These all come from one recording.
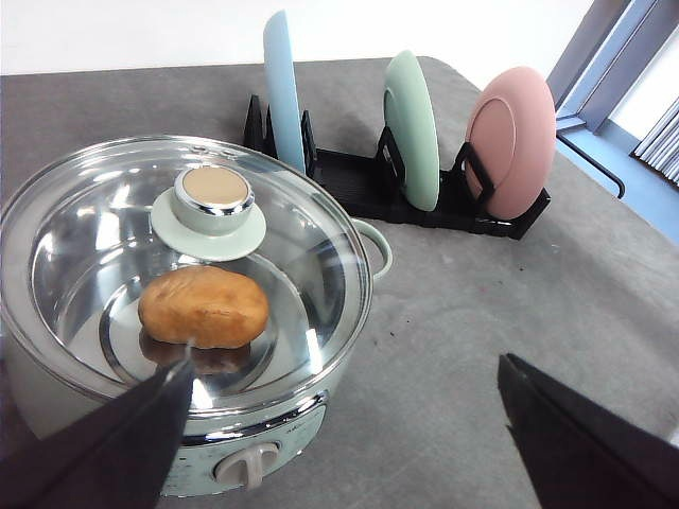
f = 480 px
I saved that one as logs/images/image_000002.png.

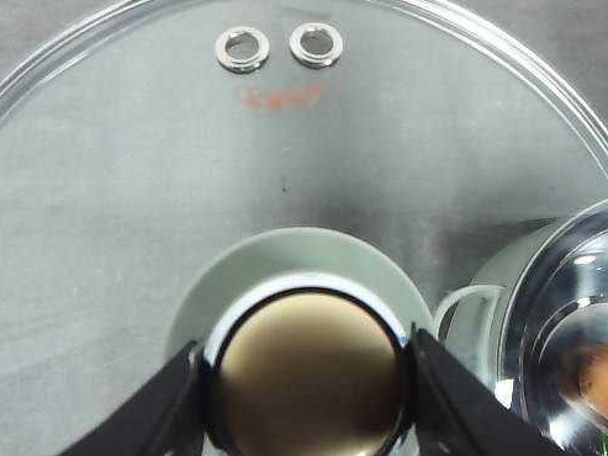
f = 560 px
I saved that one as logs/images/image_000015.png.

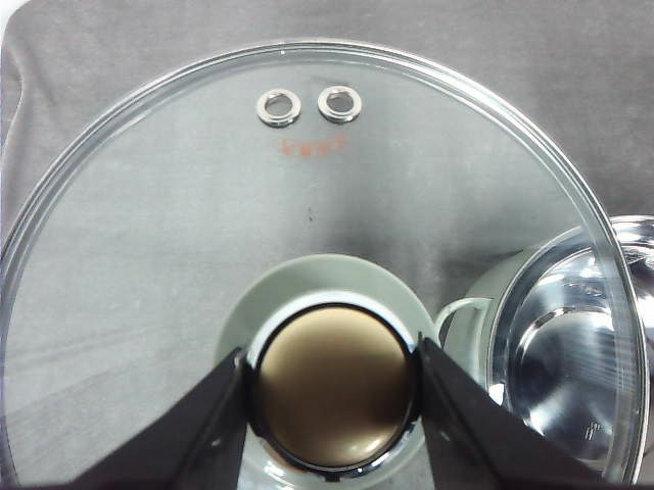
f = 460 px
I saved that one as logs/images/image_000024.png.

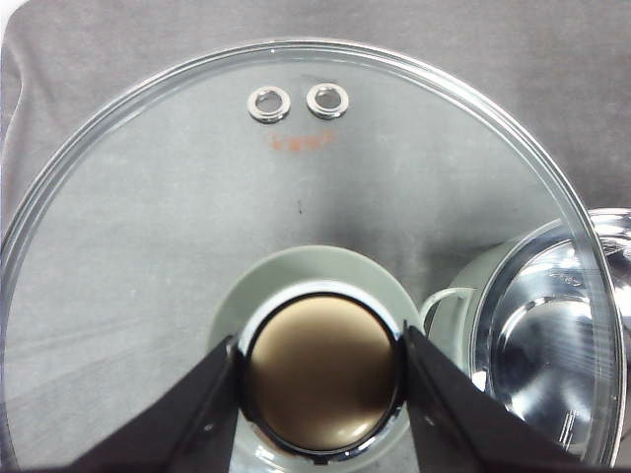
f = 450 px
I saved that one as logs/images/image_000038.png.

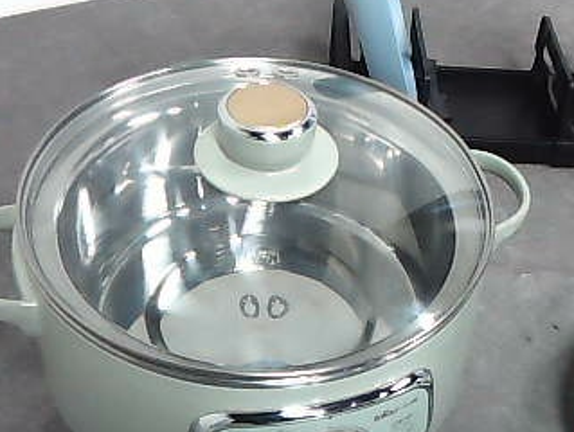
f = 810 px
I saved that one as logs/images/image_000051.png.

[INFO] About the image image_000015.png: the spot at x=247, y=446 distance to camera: 11 cm
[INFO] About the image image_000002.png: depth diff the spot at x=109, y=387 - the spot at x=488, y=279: -38 cm
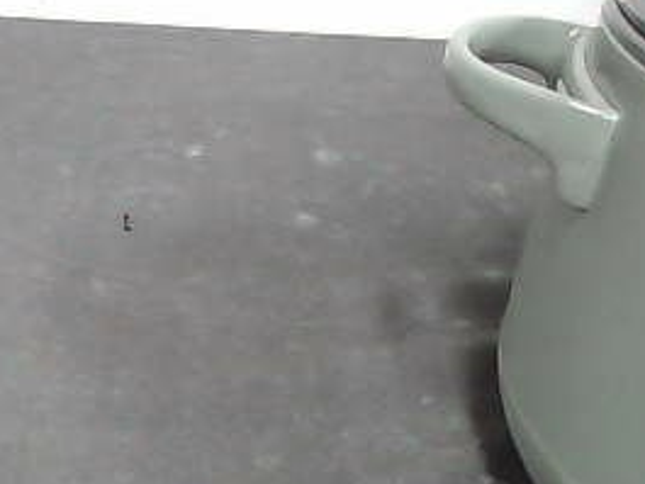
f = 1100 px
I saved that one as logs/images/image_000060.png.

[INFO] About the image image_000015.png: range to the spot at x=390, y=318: 12 cm
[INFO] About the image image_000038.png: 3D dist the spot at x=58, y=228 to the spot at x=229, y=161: 19 cm
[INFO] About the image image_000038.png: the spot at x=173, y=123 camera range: 52 cm
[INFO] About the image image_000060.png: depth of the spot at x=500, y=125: 28 cm
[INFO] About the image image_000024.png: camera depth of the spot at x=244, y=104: 48 cm
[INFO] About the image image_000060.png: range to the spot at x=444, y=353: 40 cm
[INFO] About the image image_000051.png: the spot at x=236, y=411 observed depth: 36 cm
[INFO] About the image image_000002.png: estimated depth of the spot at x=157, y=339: 37 cm
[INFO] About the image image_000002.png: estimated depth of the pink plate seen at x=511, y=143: 59 cm
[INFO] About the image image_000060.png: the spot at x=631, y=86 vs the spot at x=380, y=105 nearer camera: The spot at x=631, y=86
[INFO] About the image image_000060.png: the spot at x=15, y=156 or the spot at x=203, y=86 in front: The spot at x=15, y=156
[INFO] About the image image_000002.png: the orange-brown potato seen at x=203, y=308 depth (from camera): 35 cm
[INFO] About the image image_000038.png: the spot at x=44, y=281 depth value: 47 cm
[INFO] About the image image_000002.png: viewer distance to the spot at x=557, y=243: 74 cm
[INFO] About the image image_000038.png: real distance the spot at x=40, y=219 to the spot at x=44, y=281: 36 cm
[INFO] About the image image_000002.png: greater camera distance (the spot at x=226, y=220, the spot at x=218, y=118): The spot at x=218, y=118
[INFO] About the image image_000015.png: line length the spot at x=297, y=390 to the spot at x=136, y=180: 42 cm
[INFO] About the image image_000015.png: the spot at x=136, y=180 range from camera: 49 cm
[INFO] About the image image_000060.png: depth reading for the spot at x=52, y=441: 33 cm
